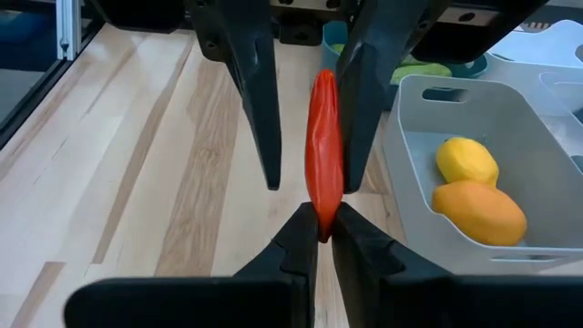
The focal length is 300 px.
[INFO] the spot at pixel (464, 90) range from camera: 33 cm
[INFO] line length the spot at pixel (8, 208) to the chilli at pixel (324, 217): 31 cm
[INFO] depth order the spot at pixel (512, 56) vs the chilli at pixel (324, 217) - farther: The spot at pixel (512, 56)
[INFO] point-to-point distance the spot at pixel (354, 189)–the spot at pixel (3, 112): 41 cm
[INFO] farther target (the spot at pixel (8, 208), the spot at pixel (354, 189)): The spot at pixel (8, 208)
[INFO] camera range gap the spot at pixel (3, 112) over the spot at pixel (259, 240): 5 cm
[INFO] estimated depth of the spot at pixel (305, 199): 30 cm
